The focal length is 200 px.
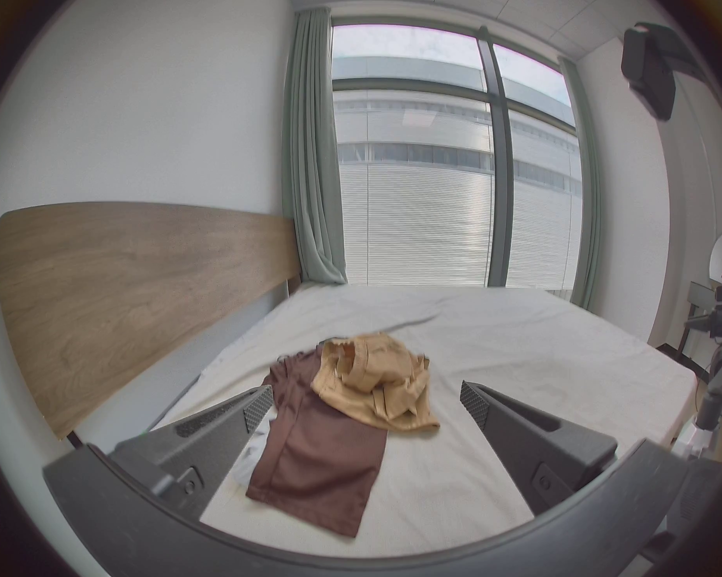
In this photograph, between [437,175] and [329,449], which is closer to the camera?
[329,449]

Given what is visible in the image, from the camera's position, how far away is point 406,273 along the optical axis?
1535mm

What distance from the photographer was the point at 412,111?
4.051 feet

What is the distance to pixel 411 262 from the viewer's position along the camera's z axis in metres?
1.514

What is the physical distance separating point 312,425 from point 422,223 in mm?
1457

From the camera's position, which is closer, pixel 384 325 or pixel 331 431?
pixel 331 431

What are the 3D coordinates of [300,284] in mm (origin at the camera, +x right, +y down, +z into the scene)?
(-450, -29, 1464)

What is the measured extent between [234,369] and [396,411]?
45.8cm

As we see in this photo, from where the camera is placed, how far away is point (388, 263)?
151.5cm

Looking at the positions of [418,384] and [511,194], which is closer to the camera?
[418,384]

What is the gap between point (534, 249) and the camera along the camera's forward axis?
1379mm

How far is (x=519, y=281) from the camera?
4.764 feet

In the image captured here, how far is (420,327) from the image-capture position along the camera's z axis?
2.665ft

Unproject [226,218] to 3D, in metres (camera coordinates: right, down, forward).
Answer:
(-0.520, -0.270, 0.669)

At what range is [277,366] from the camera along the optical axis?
49.9 cm

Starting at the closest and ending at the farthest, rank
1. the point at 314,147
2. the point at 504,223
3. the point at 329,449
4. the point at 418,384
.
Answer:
the point at 329,449 < the point at 418,384 < the point at 314,147 < the point at 504,223

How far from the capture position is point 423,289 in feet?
4.456

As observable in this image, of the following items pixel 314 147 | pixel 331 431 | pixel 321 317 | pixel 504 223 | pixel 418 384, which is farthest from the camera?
pixel 504 223

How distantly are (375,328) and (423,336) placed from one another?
0.190 meters

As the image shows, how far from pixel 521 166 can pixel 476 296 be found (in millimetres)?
1206

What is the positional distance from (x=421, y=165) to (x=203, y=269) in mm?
1525

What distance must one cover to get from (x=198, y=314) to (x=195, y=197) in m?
0.390

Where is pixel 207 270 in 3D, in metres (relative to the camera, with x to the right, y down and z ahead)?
(-0.510, -0.059, 0.571)
